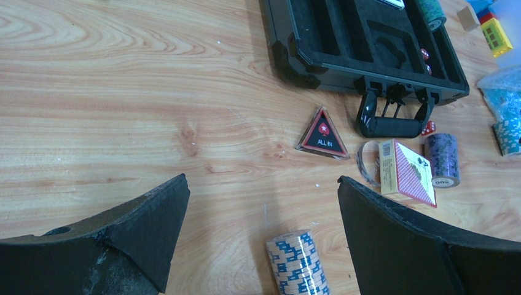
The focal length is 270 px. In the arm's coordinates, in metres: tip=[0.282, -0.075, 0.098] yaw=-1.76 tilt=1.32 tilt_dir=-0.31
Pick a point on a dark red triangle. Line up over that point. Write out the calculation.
Dark red triangle: at (321, 141)
Spot straight below the gripper: (217, 207)
Gap right in the picture ≈ 0.109 m
Gap up in the picture ≈ 0.081 m
Picture right, in the arm's axes = (cos(yaw), sin(yaw)) = (cos(-1.76), sin(-1.76)) = (-0.188, -0.982)
Picture up, in the arm's axes = (-sin(yaw), cos(yaw)) = (0.982, -0.188)
Move = gap right × picture right + gap up × picture up = 0.109 × (-0.188, -0.982) + 0.081 × (0.982, -0.188) = (0.059, -0.122) m
New position = tip + move = (0.282, -0.075) + (0.059, -0.122) = (0.341, -0.197) m
Distance to move = √(0.059² + (-0.122)²) = 0.136 m
Lined up before moving (within 0.02 m)? 0.136 ≥ 0.02, so no
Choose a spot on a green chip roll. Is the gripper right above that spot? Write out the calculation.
Green chip roll: at (429, 13)
Spot straight below the gripper: (217, 207)
Gap right in the picture ≈ 0.304 m
Gap up in the picture ≈ 0.324 m
Picture right, in the arm's axes = (cos(yaw), sin(yaw)) = (cos(-1.76), sin(-1.76)) = (-0.188, -0.982)
Picture up, in the arm's axes = (-sin(yaw), cos(yaw)) = (0.982, -0.188)
Move = gap right × picture right + gap up × picture up = 0.304 × (-0.188, -0.982) + 0.324 × (0.982, -0.188) = (0.261, -0.359) m
New position = tip + move = (0.282, -0.075) + (0.261, -0.359) = (0.543, -0.434) m
Distance to move = √(0.261² + (-0.359)²) = 0.444 m
Lined up (within 0.02 m)? 0.444 ≥ 0.02, so no
